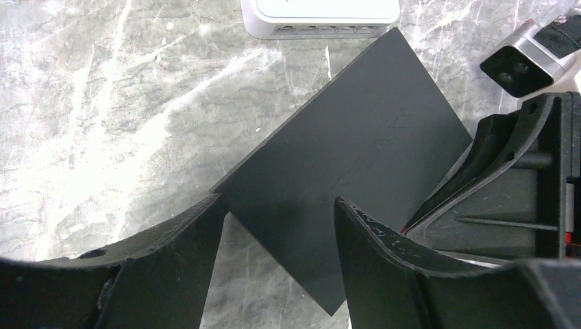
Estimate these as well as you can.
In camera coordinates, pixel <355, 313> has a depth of 0.101 m.
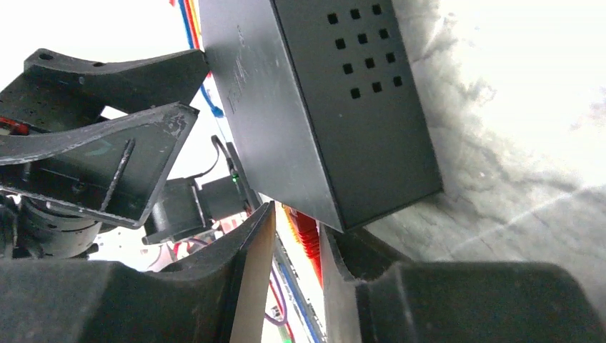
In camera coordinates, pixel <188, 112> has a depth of 0.160 m.
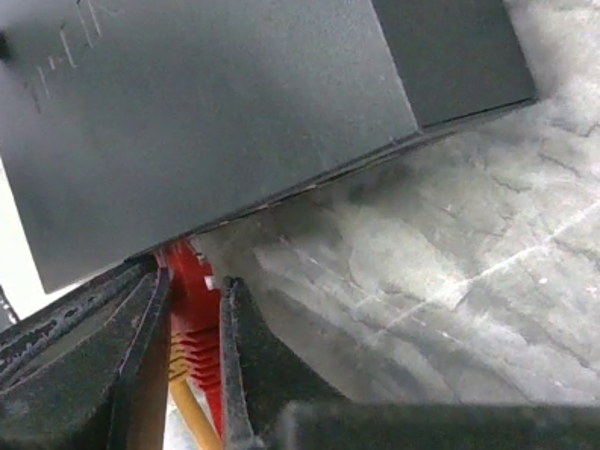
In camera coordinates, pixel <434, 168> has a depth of 0.109 m.
